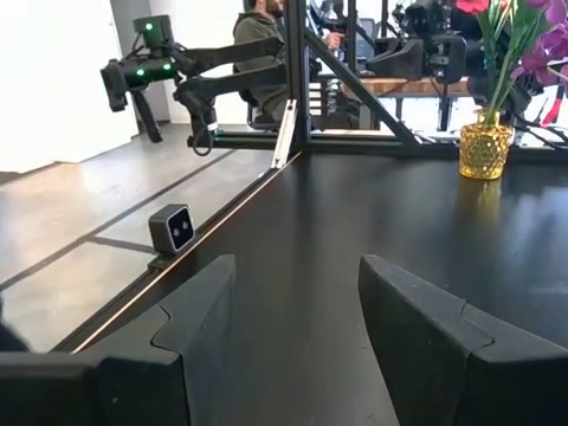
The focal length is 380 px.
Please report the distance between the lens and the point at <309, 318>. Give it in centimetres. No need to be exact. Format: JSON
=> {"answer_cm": 33}
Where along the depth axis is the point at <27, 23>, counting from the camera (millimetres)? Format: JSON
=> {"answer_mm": 3277}
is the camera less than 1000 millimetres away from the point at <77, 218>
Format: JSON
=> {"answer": false}
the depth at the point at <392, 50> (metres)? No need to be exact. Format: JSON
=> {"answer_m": 0.61}
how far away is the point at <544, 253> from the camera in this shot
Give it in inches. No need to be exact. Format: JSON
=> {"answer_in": 16}
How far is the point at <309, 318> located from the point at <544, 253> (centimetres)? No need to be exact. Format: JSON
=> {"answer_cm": 26}
